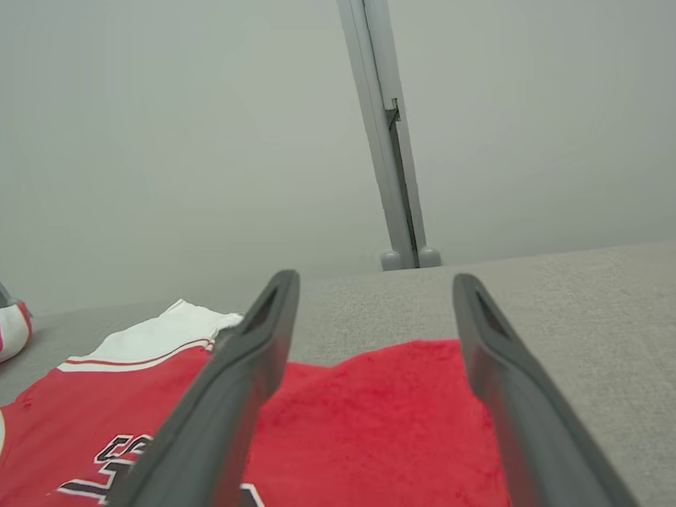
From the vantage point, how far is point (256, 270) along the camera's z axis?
0.801 meters

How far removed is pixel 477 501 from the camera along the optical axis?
0.551ft

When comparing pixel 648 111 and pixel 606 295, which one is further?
pixel 648 111

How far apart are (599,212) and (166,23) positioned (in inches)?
28.66

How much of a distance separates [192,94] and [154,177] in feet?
0.594

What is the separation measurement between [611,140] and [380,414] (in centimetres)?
54.5

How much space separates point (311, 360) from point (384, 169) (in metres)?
0.417

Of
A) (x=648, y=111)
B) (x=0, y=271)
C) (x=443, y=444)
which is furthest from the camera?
(x=0, y=271)

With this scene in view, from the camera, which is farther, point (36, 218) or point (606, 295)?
point (36, 218)

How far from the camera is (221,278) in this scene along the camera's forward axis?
2.719 ft

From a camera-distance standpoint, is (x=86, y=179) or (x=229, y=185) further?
(x=86, y=179)

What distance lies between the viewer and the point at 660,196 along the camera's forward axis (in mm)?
540

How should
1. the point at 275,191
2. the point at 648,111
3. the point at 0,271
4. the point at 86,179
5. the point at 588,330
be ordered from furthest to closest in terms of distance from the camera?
1. the point at 0,271
2. the point at 86,179
3. the point at 275,191
4. the point at 648,111
5. the point at 588,330

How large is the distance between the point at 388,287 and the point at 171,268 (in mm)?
611

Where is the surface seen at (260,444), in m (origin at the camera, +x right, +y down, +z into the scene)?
(-0.043, 0.107, 0.221)

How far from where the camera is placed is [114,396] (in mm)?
316

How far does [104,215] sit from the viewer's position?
0.829m

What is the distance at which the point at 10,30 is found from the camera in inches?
26.94

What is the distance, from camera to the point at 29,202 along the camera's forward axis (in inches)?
33.88

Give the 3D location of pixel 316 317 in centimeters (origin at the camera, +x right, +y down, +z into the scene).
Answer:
(-1.9, 5.8, 35.8)

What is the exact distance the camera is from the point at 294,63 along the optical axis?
596 millimetres

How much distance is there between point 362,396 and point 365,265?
504 millimetres

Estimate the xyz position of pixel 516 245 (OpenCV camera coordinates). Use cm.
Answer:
(30.4, -1.4, 63.8)
